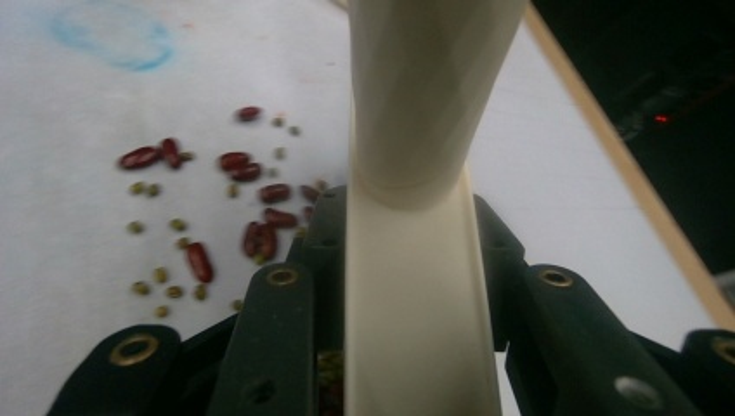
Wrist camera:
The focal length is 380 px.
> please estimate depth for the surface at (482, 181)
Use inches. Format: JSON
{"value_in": 9.9}
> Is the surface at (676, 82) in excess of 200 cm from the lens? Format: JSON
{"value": false}
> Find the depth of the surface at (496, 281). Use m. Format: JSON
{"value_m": 0.080}
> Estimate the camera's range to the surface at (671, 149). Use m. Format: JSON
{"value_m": 1.514}
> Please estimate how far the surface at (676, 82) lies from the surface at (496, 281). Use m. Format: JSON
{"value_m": 1.827}
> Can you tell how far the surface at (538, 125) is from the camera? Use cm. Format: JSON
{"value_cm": 32.7}
